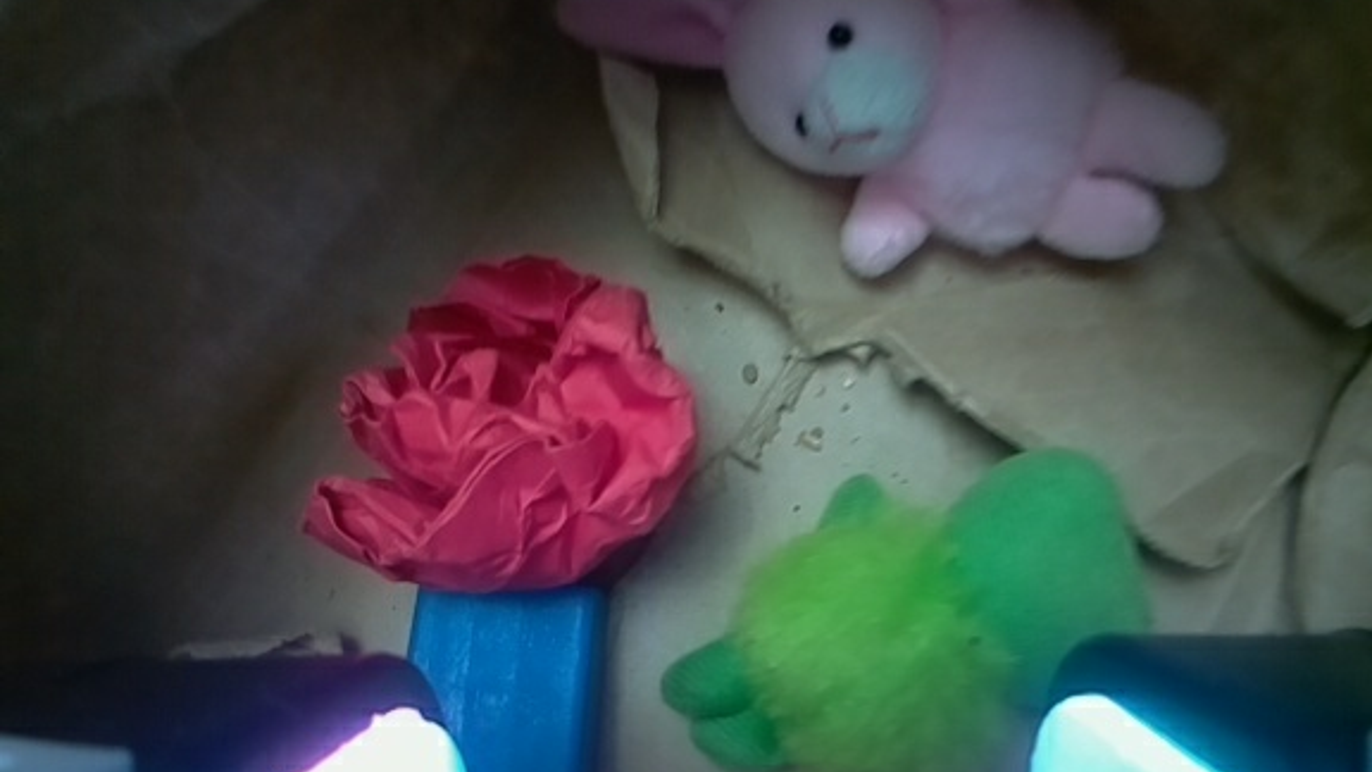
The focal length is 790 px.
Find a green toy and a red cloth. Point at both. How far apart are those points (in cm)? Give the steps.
Green toy: at (875, 661), depth ≈ 10.7 cm
Red cloth: at (532, 432), depth ≈ 9.8 cm
Offset in the image plane ≈ 5.4 cm
Depth offset = 10.7 − 9.8 = 0.9 cm
Straight-line distance = √(offset in the image plane² + depth offset²) = √(5.4² + 0.9²) = 5.5 cm
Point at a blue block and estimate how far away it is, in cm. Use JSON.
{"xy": [510, 661], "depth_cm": 12.1}
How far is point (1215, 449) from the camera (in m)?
0.129
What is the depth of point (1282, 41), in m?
0.108
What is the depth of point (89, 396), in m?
0.120
